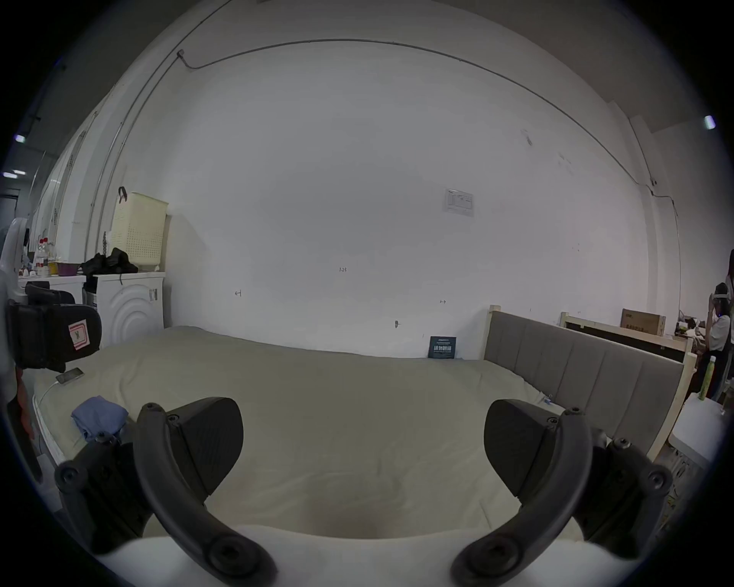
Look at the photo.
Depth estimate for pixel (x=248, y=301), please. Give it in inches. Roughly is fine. approximately 47 inches
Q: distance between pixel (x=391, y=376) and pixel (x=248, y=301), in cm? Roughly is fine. approximately 93 centimetres
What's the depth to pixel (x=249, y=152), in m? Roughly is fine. approximately 1.12 metres
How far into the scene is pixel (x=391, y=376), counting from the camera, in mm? approximately 931 millimetres
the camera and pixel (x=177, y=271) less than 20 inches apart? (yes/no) no
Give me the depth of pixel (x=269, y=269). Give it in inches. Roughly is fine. approximately 47 inches
